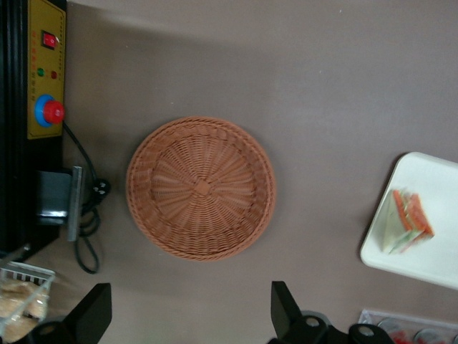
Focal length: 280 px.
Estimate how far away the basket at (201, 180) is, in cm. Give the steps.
Physical span ≈ 28.8 cm
Opposite edges: (127, 188), (275, 188)
Apparent span = 275 − 127 = 148 px
Distance = focal length × physical span ÷ apparent span = 280 × 28.8 ÷ 148 = 54.5 cm
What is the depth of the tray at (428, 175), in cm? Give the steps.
Physical span ≈ 27.1 cm
Opposite edges: (407, 275), (439, 158)
Apparent span = √((439 − 407)² + (275 − 158)²) = 121 px
Distance = focal length × physical span ÷ apparent span = 280 × 27.1 ÷ 121 = 62.7 cm
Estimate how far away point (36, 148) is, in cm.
49.0
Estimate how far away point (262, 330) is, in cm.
67.0
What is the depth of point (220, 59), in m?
0.54
